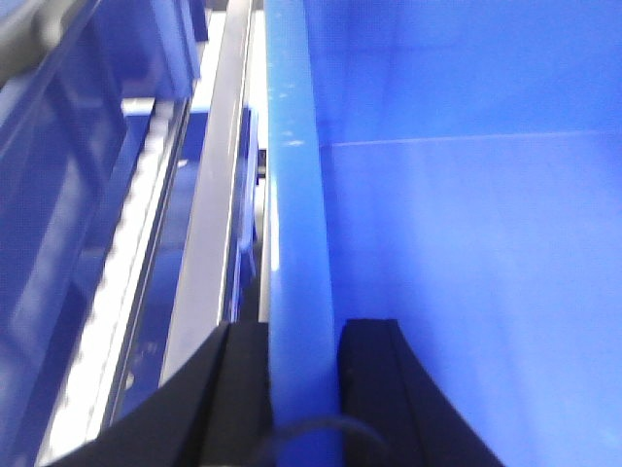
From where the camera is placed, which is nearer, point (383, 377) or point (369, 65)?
point (383, 377)

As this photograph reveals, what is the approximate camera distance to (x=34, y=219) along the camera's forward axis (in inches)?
13.55

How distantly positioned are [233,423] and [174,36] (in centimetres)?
52.0

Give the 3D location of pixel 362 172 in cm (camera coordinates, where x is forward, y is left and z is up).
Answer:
(33.8, -4.4, 2.8)

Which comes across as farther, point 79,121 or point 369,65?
point 79,121

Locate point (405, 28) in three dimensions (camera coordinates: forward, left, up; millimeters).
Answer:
(264, -58, 100)

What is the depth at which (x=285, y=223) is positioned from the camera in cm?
11.6

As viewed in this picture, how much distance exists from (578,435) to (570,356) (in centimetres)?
3.9

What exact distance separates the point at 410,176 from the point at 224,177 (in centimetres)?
18.7

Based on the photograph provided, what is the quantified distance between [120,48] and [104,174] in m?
0.146

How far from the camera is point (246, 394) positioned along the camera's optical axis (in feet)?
0.282

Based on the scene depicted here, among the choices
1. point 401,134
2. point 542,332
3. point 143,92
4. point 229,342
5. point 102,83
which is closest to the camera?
point 229,342

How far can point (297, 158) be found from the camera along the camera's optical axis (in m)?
0.129

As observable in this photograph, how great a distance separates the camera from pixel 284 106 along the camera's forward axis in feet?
0.475

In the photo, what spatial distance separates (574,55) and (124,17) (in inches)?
15.28

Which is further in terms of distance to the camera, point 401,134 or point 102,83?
point 102,83

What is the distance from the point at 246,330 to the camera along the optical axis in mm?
103

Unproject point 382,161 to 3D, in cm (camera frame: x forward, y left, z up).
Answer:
(33.7, -5.9, 3.5)

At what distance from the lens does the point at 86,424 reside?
0.356 meters

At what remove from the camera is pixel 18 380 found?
0.314 m

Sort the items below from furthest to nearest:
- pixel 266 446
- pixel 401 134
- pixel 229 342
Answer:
1. pixel 401 134
2. pixel 229 342
3. pixel 266 446

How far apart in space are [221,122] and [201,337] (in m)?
0.257

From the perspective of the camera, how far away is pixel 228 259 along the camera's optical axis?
1.285 feet
